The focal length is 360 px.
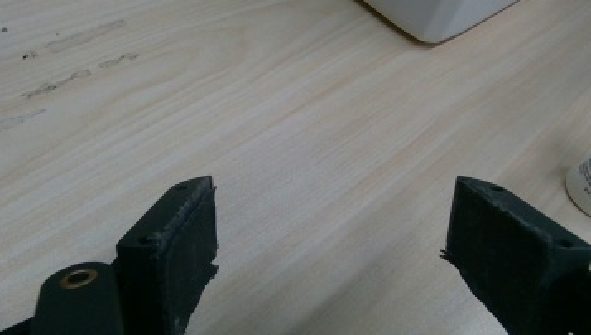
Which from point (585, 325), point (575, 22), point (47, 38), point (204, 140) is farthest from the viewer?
point (575, 22)

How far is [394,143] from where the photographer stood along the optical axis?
0.554 ft

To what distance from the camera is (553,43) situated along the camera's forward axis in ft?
0.75

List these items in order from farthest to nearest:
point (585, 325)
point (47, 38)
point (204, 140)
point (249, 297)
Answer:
point (47, 38) > point (204, 140) > point (249, 297) > point (585, 325)

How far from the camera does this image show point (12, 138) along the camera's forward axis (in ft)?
0.48

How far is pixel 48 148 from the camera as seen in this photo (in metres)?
0.15

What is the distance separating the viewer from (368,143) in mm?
167

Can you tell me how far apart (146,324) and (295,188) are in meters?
0.09

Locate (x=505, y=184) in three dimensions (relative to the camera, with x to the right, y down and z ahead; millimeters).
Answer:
(97, 8, 164)

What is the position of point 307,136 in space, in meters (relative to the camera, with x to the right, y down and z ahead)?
(0.005, -0.014, 0.165)

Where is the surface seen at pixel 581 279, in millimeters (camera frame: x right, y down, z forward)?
(54, 21, 66)

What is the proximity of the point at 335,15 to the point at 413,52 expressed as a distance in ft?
0.17

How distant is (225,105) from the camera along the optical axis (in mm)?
170

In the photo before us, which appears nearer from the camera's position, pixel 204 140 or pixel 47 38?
pixel 204 140

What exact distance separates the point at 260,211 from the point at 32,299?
3.17 inches

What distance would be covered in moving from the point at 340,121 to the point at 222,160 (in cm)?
5.8

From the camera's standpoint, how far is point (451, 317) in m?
0.13

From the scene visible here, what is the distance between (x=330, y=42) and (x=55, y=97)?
13.8 cm

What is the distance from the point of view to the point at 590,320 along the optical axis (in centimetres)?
6.3

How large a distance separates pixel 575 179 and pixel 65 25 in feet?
0.84

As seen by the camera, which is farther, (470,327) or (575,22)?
(575,22)

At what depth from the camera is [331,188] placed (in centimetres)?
15.2
